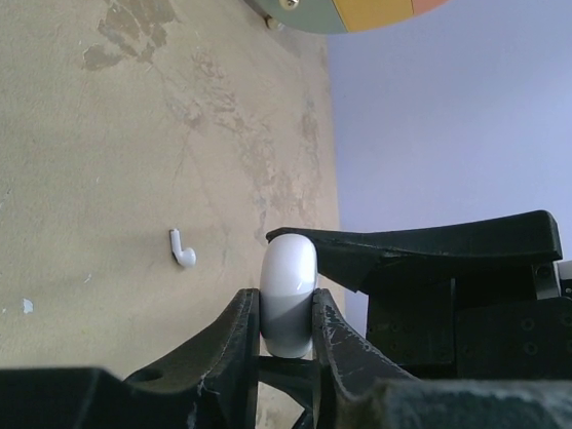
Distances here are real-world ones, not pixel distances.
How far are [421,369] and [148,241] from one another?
0.197 metres

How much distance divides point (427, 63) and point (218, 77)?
0.503 meters

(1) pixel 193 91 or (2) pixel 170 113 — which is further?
(1) pixel 193 91

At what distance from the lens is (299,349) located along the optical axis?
0.140 metres

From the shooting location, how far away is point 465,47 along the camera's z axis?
71.5 cm

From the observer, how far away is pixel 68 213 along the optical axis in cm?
22.6

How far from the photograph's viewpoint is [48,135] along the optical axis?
0.219 meters

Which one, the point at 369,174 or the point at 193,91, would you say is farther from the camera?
the point at 369,174

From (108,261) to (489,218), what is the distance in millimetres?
658

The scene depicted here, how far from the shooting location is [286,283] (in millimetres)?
136

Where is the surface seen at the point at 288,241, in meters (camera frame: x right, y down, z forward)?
(0.001, 0.010, 0.147)

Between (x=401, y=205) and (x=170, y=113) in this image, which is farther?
(x=401, y=205)

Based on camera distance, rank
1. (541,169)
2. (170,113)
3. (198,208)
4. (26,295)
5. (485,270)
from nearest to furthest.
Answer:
(485,270) < (26,295) < (170,113) < (198,208) < (541,169)

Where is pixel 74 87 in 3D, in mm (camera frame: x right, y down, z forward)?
(-121, -72, 236)

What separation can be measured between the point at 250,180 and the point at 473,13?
1.866 feet

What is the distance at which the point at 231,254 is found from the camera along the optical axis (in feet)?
1.271

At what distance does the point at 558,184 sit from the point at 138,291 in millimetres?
702

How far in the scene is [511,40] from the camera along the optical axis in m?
0.687

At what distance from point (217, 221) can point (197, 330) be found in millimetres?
98

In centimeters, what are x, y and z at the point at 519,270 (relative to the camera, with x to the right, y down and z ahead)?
(10.8, 2.6, 17.7)

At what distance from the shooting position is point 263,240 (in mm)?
454

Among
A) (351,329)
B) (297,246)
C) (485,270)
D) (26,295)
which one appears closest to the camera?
(351,329)

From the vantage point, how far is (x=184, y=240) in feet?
1.054
